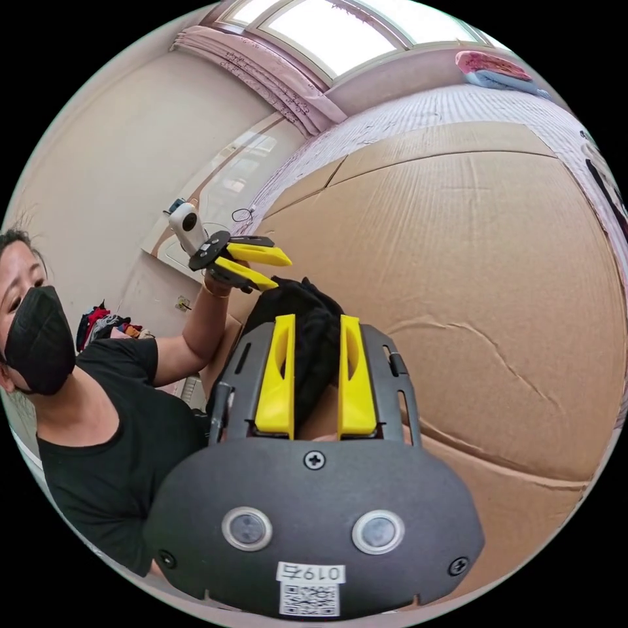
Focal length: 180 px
measured depth of the point at [428, 191]: 229 millimetres.
distance from the point at [437, 269] to the point at [222, 201]: 1664 millimetres.
the point at [384, 401] depth estimate: 66 millimetres.
further back: the point at [280, 181] or the point at [437, 269]: The point at [280, 181].
closer to viewer the point at [388, 324] vs the point at [222, 201]: The point at [388, 324].
the point at [272, 185] distance from viewpoint: 1294 millimetres.
